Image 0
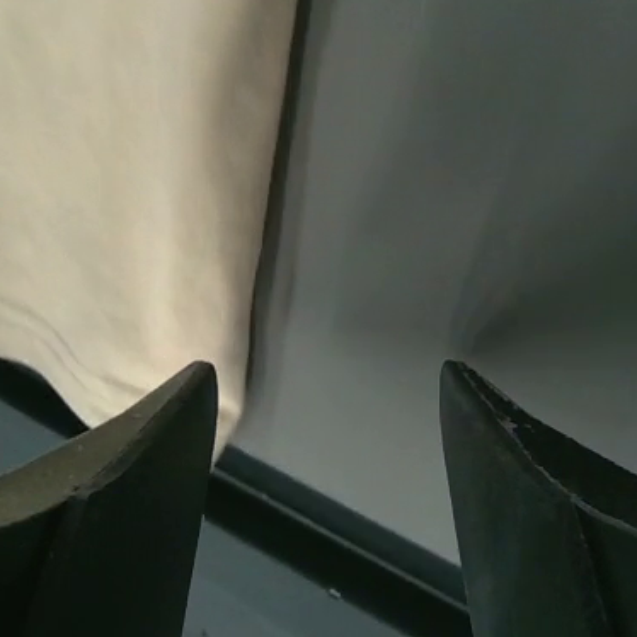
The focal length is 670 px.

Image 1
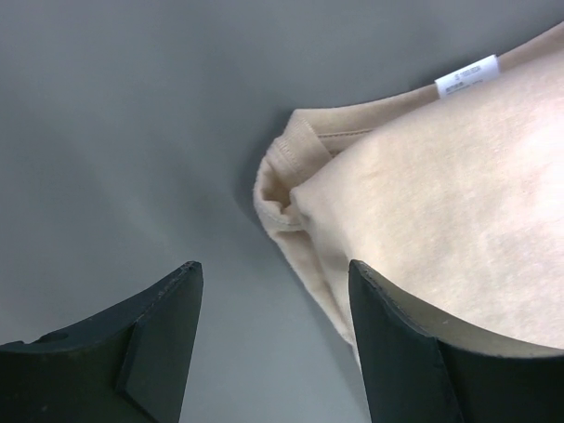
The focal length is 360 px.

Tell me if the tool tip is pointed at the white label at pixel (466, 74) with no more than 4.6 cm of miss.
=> no
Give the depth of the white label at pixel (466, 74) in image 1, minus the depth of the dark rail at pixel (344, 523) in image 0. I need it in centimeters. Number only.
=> -4.3
